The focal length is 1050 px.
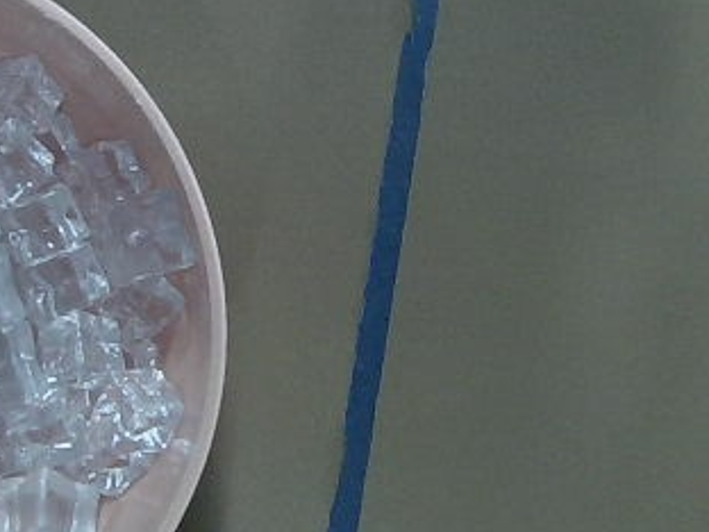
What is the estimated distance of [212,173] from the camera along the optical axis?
0.357m

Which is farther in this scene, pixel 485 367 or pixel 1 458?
pixel 485 367

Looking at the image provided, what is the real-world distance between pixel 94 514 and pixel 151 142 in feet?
0.382

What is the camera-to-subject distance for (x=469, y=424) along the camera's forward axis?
1.186 feet

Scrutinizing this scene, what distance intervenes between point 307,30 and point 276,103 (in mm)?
27

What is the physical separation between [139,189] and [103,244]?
0.065ft

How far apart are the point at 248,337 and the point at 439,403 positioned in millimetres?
68

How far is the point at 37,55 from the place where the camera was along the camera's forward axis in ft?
0.985

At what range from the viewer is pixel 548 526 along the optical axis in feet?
1.192

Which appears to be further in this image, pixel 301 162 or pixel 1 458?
pixel 301 162

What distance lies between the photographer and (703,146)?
36.1 centimetres

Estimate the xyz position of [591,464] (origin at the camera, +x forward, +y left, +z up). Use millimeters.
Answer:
(363, -79, -67)

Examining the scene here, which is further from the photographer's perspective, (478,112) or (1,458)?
(478,112)

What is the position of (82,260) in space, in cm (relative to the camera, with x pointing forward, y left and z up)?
(31.1, 8.2, 0.2)

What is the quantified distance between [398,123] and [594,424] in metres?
0.120

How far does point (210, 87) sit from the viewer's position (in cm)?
35.5

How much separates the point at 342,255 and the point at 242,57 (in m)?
0.076

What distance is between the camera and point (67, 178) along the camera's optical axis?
1.026ft

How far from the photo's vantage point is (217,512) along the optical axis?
360 mm

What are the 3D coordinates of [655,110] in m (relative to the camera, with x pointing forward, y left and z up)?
(0.360, -0.100, 0.052)

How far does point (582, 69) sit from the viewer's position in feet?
1.176
